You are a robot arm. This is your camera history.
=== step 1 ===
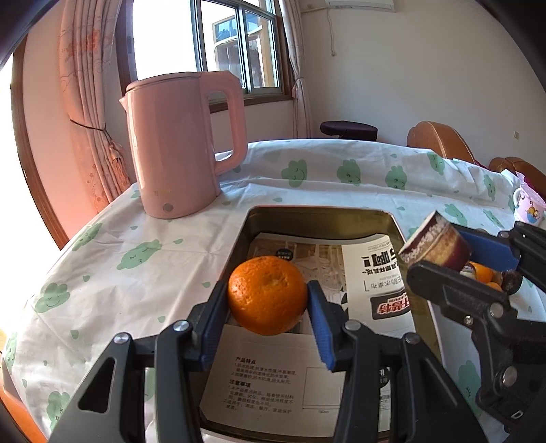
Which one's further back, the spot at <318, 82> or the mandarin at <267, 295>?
Comparing how far the spot at <318, 82> and the mandarin at <267, 295> are from the camera, the farther is the spot at <318, 82>.
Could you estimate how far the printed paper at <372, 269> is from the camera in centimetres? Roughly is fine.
In camera coordinates, the printed paper at <372, 269> has a depth of 18cm.
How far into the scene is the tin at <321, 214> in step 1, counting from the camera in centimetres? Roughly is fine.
The depth of the tin at <321, 214> in step 1 is 21cm.
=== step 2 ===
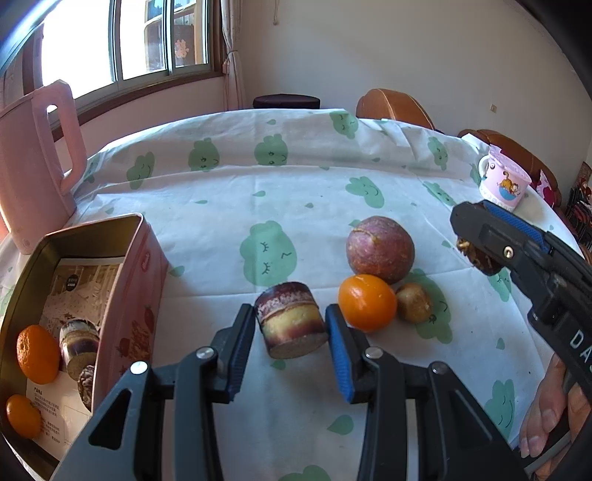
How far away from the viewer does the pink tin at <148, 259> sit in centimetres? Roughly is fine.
From where the picture was taken, the pink tin at <148, 259> is about 13cm away.
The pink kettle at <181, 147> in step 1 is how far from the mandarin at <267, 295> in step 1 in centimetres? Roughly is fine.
The vector from the mandarin at <267, 295> in step 1 to the pink kettle at <181, 147> in step 1 has a length of 25cm.
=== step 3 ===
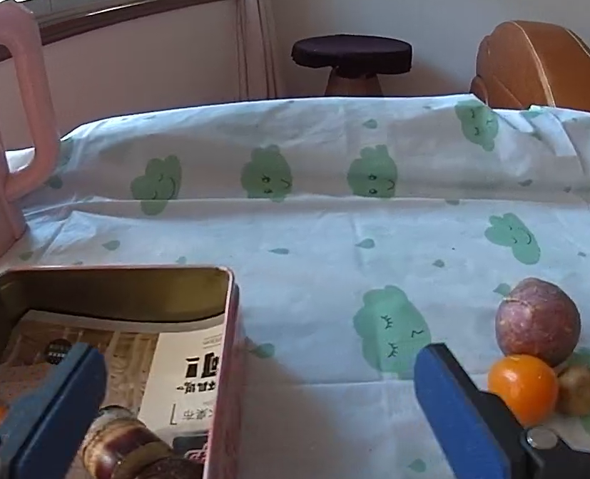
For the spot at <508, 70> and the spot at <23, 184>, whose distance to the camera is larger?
Of the two, the spot at <508, 70> and the spot at <23, 184>, the farther is the spot at <508, 70>.
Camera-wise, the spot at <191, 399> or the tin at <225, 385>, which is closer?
Looking at the spot at <191, 399> and the tin at <225, 385>, the camera sits closer to the tin at <225, 385>.
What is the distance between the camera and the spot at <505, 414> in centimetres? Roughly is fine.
Along the camera's viewing axis, the spot at <505, 414> is 8cm out.
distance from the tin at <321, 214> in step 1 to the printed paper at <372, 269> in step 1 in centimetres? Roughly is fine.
Going straight from the tin at <321, 214> in step 1 to the printed paper at <372, 269> in step 1 covers 8cm.
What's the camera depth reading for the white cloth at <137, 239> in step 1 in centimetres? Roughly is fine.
Relative to the camera, the white cloth at <137, 239> in step 1 sits at a depth of 26cm.
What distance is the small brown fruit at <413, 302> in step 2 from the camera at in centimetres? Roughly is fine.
The distance between the lens and the small brown fruit at <413, 302> in step 2 is 13cm.
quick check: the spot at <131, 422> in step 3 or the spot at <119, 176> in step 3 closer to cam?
Of the spot at <131, 422> in step 3 and the spot at <119, 176> in step 3, the lower depth value goes to the spot at <131, 422> in step 3.
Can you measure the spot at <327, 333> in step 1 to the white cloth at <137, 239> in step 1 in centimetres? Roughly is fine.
Going straight from the spot at <327, 333> in step 1 to the white cloth at <137, 239> in step 1 covers 28cm.
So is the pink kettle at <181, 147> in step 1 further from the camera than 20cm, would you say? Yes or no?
yes
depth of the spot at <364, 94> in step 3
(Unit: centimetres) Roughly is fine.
The distance between the lens and the spot at <364, 94> in step 3 is 204cm.
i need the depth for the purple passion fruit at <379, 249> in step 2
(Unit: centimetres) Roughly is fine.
The depth of the purple passion fruit at <379, 249> in step 2 is 13cm.
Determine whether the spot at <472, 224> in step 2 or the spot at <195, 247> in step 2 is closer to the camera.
Measured from the camera, the closer of the spot at <472, 224> in step 2 and the spot at <195, 247> in step 2 is the spot at <472, 224> in step 2.
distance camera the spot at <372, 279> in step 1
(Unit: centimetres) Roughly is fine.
The depth at the spot at <372, 279> in step 1 is 18cm.
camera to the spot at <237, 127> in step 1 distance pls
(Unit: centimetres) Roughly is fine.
The spot at <237, 127> in step 1 appears at a camera distance of 29cm.
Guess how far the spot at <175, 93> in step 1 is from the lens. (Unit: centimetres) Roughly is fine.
The camera sees the spot at <175, 93> in step 1 at a depth of 21cm.
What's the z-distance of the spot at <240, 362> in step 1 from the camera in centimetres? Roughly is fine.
Measured from the camera, the spot at <240, 362> in step 1 is 13cm away.
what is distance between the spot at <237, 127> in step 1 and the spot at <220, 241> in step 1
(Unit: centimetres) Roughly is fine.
In the real scene, the spot at <237, 127> in step 1 and the spot at <220, 241> in step 1 are separated by 18cm, point to point.
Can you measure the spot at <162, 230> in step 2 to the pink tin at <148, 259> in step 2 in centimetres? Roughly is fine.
The 3D distance between the spot at <162, 230> in step 2 and the pink tin at <148, 259> in step 2 comes to 7cm.
